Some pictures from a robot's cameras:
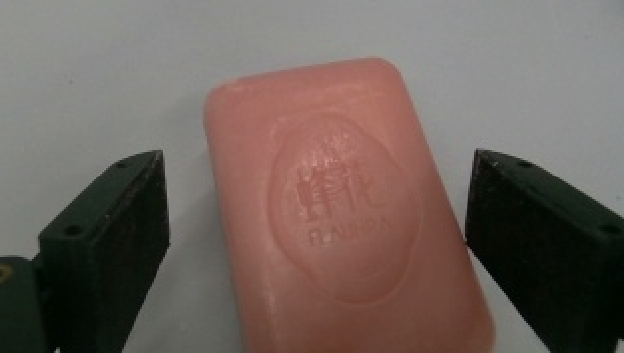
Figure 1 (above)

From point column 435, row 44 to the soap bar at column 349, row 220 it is 8.4 cm.
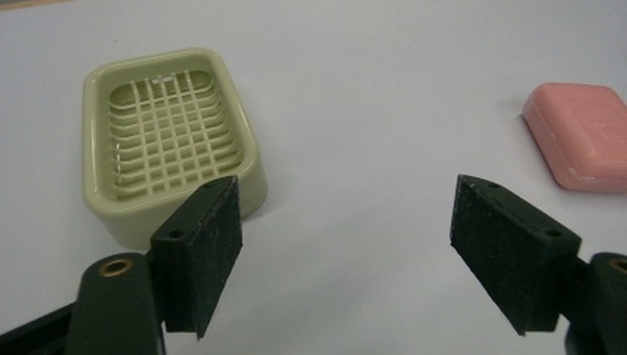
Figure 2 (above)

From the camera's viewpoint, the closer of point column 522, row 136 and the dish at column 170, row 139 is the dish at column 170, row 139.
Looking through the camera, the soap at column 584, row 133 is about 18.9 cm away.
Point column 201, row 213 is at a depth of 7.8 cm.
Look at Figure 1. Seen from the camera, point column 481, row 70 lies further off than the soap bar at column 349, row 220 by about 5.3 cm.
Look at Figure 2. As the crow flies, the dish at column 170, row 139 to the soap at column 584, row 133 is 24.6 cm.
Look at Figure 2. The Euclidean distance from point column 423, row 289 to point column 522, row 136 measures 14.3 cm.
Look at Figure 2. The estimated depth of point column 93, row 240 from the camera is 16.7 cm.
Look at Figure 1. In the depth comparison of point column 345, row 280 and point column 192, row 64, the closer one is point column 345, row 280.
